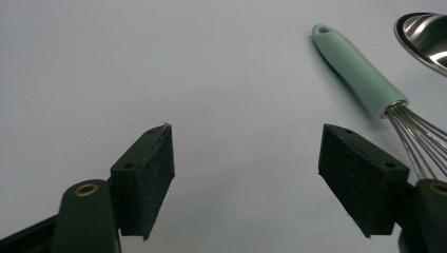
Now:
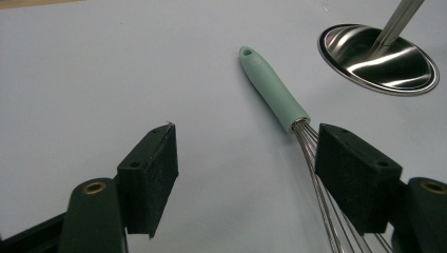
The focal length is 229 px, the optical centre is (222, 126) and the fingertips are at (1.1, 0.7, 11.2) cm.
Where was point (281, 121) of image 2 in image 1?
[367, 106]
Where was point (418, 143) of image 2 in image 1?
out of view
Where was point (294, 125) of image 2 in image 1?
[389, 109]
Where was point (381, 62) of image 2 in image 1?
out of view
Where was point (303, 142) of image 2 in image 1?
[398, 128]
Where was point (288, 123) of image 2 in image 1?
[379, 107]
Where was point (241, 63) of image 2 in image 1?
[315, 42]
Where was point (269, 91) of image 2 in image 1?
[354, 71]
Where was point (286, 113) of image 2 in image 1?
[375, 96]
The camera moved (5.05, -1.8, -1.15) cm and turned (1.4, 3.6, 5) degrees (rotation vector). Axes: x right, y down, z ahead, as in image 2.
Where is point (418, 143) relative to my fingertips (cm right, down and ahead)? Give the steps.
Same point in image 1: out of view, so can't triangulate
Estimated depth ≈ 20.7 cm
Right of the camera ≈ 17.9 cm
Down from the camera ≈ 1.6 cm
Offset = (right, down, depth) − fingertips = (17.9, 1.6, 20.7) − (1.1, 0.7, 11.2) = (16.8, 0.9, 9.5) cm
Between the fingers? no
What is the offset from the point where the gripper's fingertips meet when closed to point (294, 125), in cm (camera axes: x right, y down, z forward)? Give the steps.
Same point in image 1: (389, 109)
Lens distortion: small
Without the rotation = (389, 109) rotated by (-1.4, -3.6, -5) degrees = (366, 102)
Shift in x = 366 − 294 = 72 px
Pixels from centre = 366 − 222 = 144 px
Depth = (focal length × move right − pixels from centre × move ahead) / shift = (229 × 5.05 − 144 × (-1.15)) / 72 = (1156.45 − (-165.6)) / 72 = 1322.05 / 72 = 18.4 cm
Right of the camera = (x − centre x) × depth / focal length = (294 − 222) × 18.4 / 229 = 5.8 cm
Down from the camera = (y − centre y) × depth / focal length = (125 − 126) × 18.4 / 229 = -0.1 cm
Offset = (right, down, depth) − fingertips = (5.8, -0.1, 18.4) − (1.1, 0.7, 11.2) = (4.7, -0.8, 7.2) cm
Between the fingers? no
